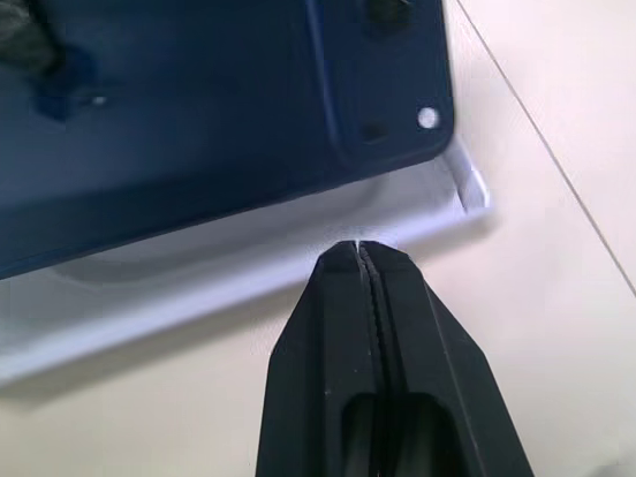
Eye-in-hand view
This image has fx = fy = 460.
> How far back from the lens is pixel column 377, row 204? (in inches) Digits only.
7
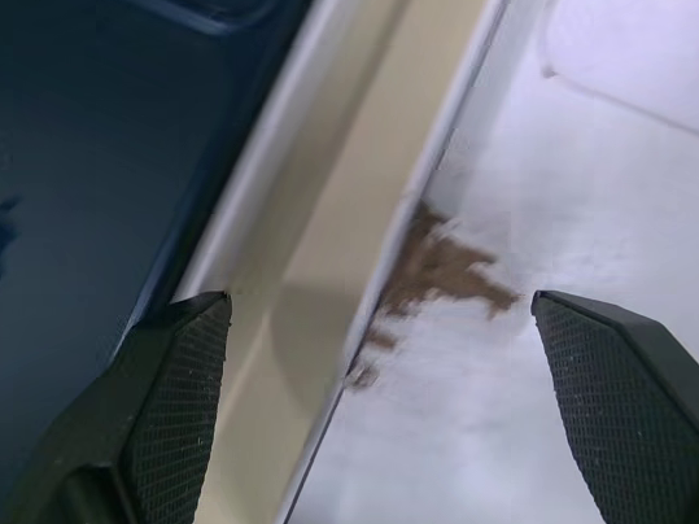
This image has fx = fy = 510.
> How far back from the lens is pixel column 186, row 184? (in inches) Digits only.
4
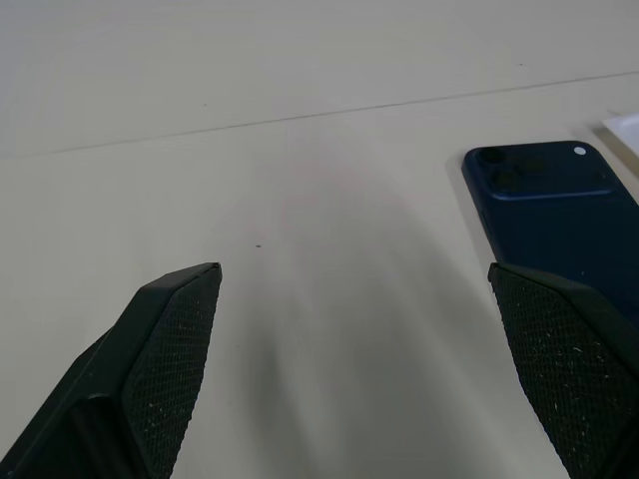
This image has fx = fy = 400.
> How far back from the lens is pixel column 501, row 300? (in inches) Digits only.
4
